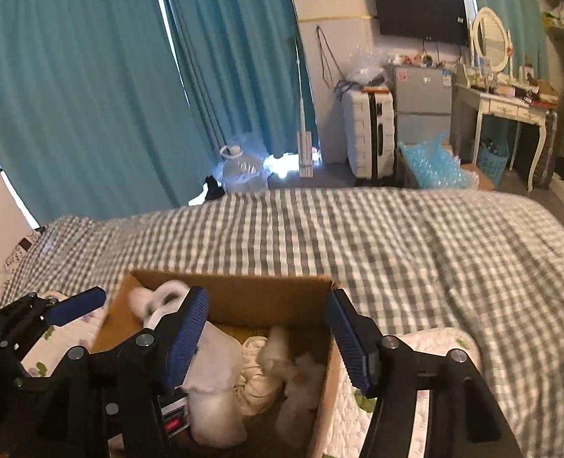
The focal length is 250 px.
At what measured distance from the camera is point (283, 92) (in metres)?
1.622

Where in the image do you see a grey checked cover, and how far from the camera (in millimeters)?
(389,239), 318 millimeters

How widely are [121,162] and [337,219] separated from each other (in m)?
1.151

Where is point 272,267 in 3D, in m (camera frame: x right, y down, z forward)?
(-0.012, 0.050, 0.316)

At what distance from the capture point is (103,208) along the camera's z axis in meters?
0.937

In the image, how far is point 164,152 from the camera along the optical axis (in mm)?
1360

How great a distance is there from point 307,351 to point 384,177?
1.477 meters

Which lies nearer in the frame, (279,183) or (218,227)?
(218,227)

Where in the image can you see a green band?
[158,300]

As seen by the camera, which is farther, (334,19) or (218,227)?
(334,19)

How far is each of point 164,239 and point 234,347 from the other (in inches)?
10.55

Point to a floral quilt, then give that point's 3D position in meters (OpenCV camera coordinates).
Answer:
(444, 341), at (0.171, 0.116, 0.200)

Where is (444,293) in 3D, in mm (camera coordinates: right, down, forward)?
(190, 74, 239)

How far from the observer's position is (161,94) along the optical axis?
4.238ft

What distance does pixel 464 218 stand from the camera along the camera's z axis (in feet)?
1.047

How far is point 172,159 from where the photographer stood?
143.1cm

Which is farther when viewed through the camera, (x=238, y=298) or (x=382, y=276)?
(x=382, y=276)

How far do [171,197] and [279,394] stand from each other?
1.452m

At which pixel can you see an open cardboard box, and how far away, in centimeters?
(243,287), 19.8 centimeters

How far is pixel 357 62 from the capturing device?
1.224 metres

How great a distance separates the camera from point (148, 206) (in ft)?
4.066
